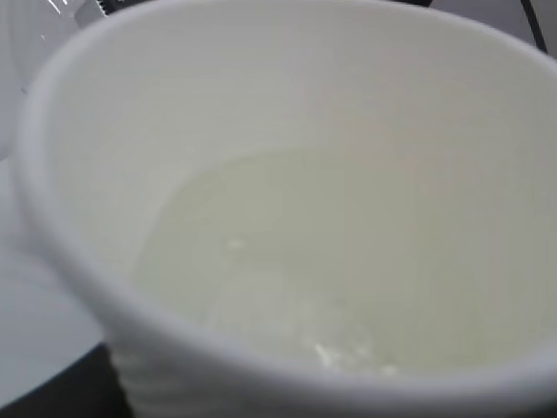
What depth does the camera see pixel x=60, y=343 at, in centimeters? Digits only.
32.0
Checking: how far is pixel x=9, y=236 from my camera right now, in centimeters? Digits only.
41.2
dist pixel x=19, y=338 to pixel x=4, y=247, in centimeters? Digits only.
11.0
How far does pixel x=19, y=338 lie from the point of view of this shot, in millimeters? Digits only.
323
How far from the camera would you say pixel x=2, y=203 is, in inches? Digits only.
17.9
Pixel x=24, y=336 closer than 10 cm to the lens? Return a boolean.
False
